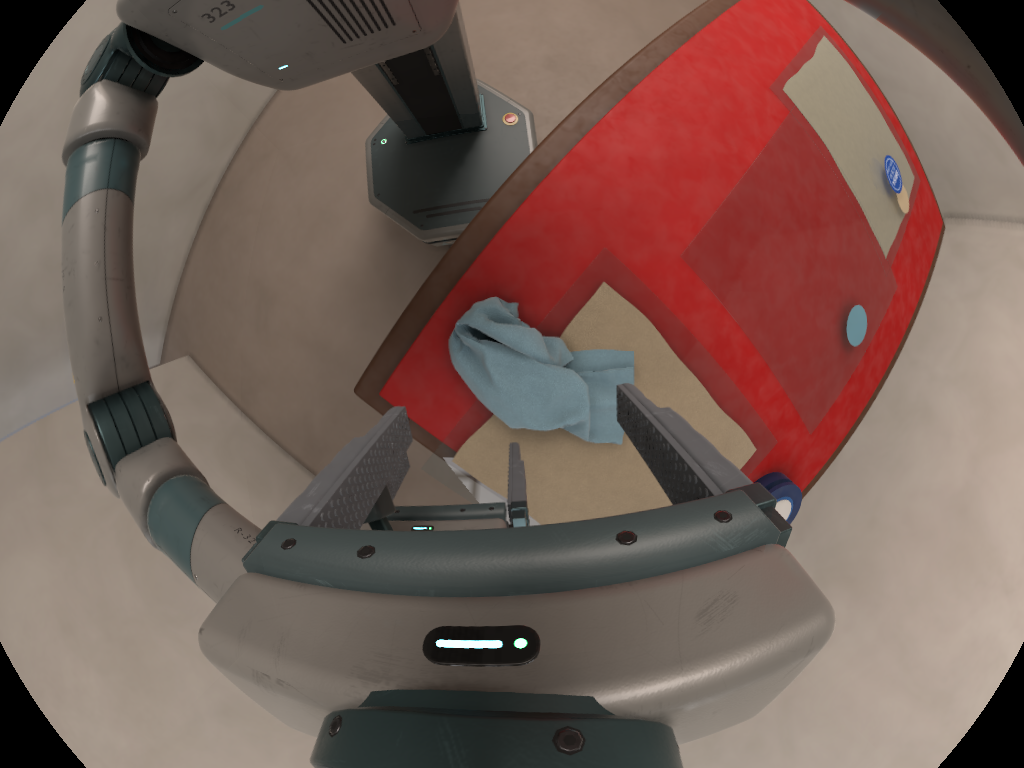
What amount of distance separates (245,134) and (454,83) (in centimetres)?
133.1

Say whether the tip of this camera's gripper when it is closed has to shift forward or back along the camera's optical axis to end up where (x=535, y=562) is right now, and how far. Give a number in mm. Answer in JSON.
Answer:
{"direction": "back", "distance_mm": 144}

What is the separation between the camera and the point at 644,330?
0.56 m

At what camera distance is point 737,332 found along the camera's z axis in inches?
22.20

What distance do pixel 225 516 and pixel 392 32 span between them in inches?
18.71

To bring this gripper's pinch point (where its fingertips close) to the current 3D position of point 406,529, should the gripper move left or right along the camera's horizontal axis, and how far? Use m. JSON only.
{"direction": "left", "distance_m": 0.083}

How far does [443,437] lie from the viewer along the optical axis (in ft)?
2.08

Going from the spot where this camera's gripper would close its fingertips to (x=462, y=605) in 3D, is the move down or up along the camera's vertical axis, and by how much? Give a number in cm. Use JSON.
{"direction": "down", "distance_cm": 2.2}

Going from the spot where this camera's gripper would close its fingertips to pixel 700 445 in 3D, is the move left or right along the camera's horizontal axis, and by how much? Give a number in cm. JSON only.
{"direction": "right", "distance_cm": 7.2}

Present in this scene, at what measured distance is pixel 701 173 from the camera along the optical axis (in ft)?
1.57

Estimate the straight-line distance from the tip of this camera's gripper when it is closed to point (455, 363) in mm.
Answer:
371

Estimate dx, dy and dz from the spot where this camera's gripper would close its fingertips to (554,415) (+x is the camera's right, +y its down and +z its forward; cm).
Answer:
(7.1, 3.4, 36.0)

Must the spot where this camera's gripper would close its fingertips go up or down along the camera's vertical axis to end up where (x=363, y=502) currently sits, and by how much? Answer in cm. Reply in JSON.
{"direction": "down", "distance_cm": 3.3}

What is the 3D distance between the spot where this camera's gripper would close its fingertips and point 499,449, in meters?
0.44

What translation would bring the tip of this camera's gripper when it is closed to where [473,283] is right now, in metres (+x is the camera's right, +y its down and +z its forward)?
(-0.063, -0.183, 0.342)

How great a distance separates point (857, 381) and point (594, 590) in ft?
3.43

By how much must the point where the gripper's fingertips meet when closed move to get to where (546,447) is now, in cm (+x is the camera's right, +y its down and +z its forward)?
(6.4, 9.9, 42.3)

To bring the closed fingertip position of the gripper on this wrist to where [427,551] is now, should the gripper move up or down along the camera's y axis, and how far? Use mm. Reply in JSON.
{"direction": "down", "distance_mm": 19}

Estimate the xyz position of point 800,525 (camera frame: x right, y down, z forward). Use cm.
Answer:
(118.4, 58.1, 98.4)

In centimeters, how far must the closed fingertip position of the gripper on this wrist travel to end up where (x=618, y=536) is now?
14.3
